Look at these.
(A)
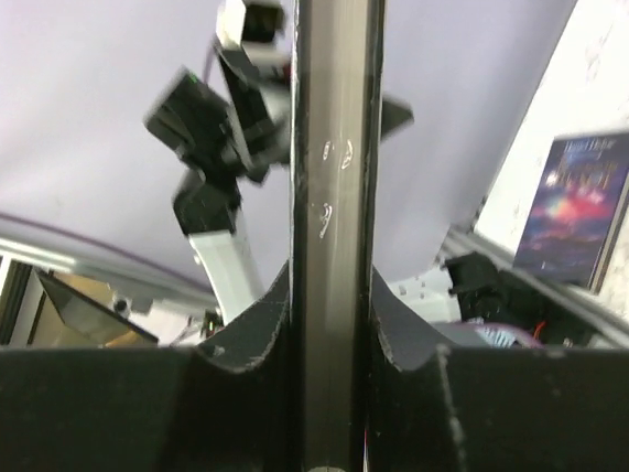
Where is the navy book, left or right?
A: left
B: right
B
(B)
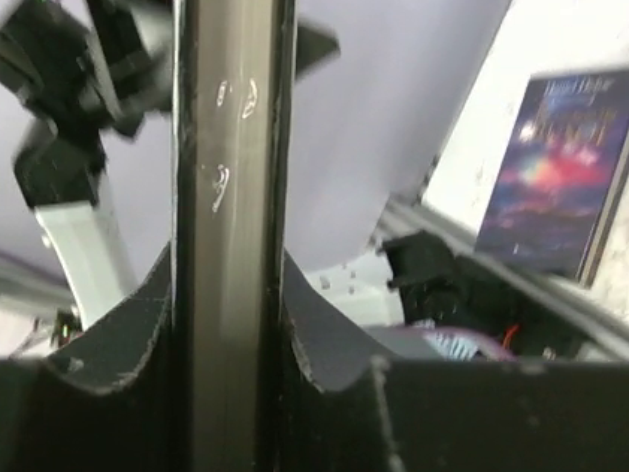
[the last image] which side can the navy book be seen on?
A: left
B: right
B
